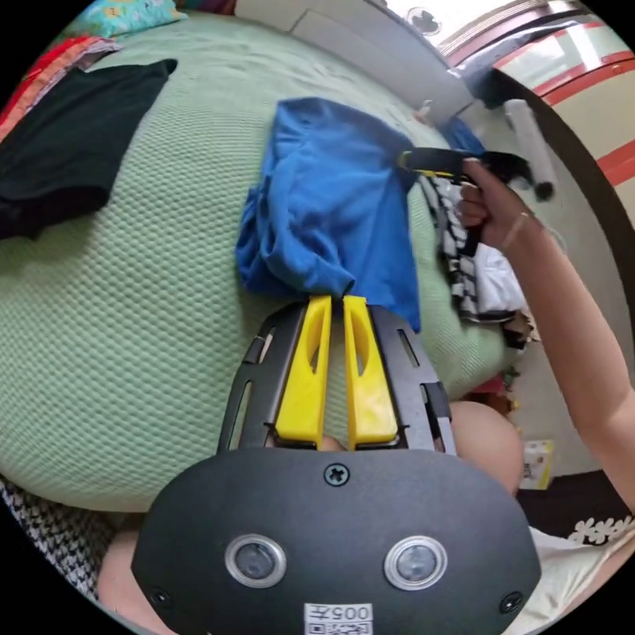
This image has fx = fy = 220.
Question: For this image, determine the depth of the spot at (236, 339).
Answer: 19.1 centimeters

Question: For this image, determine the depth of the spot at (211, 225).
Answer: 19.6 centimeters

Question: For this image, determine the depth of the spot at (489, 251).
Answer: 46.2 centimeters

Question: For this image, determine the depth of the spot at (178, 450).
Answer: 14.2 centimeters

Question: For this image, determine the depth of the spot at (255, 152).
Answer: 23.6 centimeters

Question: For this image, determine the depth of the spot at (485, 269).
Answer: 43.2 centimeters

